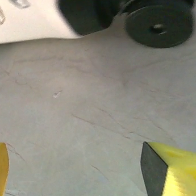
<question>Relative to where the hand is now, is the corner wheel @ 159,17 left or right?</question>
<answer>Should be right.</answer>
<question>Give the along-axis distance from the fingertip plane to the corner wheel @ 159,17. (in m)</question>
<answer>Approximately 0.115 m.</answer>
